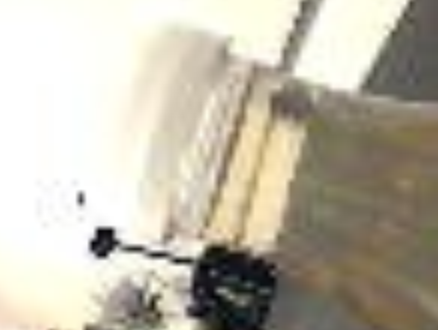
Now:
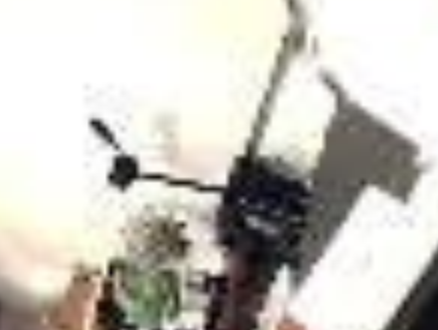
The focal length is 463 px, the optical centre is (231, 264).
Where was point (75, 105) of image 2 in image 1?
[59, 176]
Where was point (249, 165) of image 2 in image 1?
[220, 248]
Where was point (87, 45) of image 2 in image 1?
[74, 122]
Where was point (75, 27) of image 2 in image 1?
[64, 105]
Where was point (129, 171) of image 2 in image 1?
[108, 242]
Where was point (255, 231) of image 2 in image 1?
[226, 301]
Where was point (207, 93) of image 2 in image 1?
hidden
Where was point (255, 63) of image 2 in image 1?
hidden
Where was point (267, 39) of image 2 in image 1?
hidden
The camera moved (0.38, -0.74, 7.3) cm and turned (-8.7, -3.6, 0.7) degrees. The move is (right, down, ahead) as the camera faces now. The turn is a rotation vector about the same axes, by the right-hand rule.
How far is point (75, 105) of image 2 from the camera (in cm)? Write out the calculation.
Match in image 1: (59, 176)
Lens distortion: too large to triangulate
Estimated depth ~ 122.7 cm
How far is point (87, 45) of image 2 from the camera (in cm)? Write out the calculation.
Match in image 1: (74, 122)
Lens distortion: too large to triangulate
Estimated depth ~ 98.1 cm
